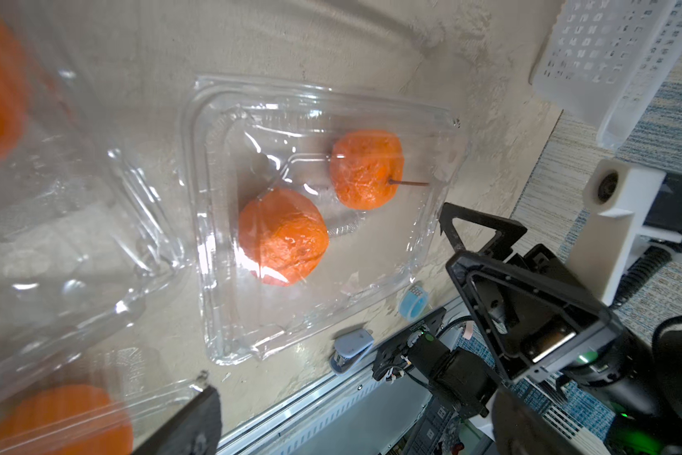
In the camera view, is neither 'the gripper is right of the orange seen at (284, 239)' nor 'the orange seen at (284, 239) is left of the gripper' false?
yes
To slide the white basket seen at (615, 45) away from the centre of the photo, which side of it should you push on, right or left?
left
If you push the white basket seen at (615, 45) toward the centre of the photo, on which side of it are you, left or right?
right
